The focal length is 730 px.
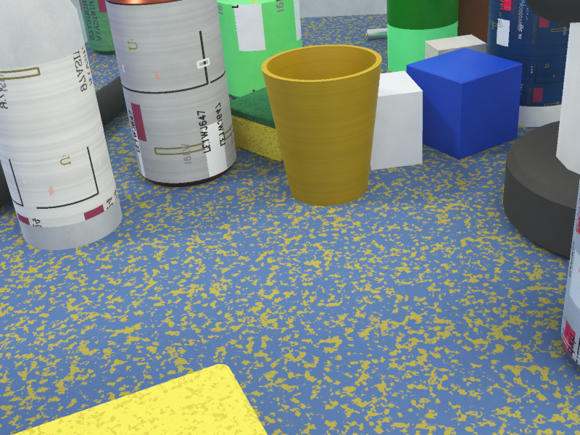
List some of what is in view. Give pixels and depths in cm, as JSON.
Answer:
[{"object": "block", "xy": [397, 122], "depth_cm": 45.4}, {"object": "cup", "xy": [325, 119], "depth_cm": 39.6}, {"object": "cube", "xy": [467, 101], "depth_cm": 45.3}]

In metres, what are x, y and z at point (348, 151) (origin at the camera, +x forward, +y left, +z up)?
(0.411, -0.033, 0.037)

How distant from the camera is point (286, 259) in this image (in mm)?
383

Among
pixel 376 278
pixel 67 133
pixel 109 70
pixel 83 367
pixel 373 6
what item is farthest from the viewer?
pixel 373 6

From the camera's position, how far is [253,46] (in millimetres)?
567

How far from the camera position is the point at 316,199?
42.9 cm

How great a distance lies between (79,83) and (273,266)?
14.0cm

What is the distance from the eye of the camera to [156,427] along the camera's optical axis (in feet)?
0.77

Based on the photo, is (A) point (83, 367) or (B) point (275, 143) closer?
(A) point (83, 367)

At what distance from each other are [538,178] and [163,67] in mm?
219

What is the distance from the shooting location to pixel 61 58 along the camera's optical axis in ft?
1.21

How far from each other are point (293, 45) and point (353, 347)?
329 mm

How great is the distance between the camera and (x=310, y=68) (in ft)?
1.46

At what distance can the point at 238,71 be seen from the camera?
1.908 feet

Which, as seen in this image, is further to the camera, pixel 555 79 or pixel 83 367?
pixel 555 79

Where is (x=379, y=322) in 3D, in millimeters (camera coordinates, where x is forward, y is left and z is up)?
(329, -41, -48)

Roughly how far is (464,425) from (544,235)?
13.0 cm

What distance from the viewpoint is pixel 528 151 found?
1.288 feet
